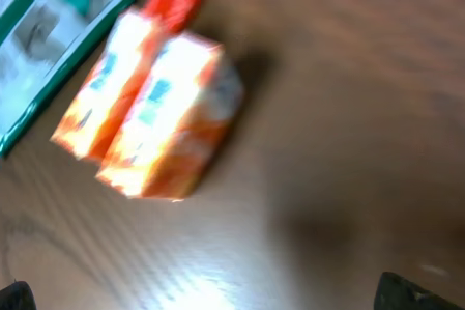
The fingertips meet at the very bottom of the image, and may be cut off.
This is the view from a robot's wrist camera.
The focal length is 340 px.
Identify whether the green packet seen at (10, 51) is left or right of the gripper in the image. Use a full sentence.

The green packet seen at (10, 51) lies to the gripper's left.

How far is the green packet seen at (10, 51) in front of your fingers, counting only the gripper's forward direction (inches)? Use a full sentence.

The forward offset of the green packet seen at (10, 51) from the gripper's fingertips along the tool axis is 7.6 inches.

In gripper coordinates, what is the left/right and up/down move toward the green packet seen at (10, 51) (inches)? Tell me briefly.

Move the gripper 5.5 inches left and 2.3 inches up.

